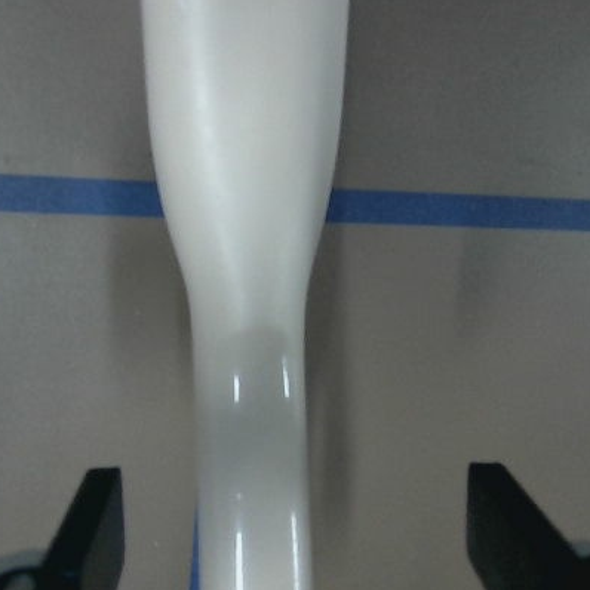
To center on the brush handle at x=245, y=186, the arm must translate left.
